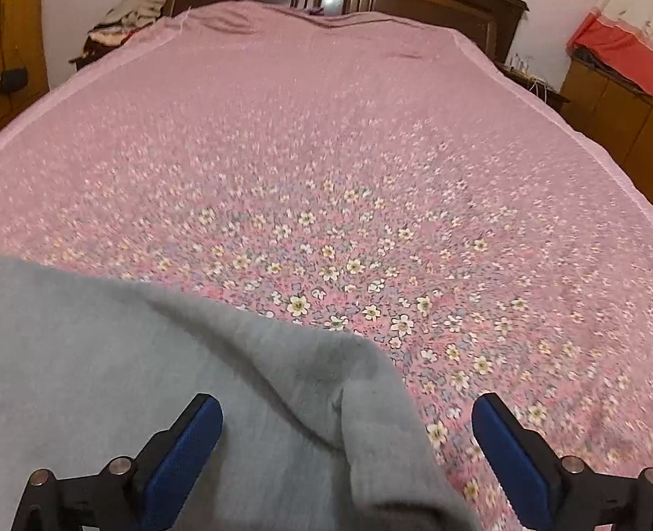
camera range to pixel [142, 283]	6 inches
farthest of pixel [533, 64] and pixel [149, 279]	Pixel [533, 64]
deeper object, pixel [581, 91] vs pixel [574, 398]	Pixel [581, 91]
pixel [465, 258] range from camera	8 inches
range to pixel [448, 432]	5 inches
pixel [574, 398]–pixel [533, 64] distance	79 inches
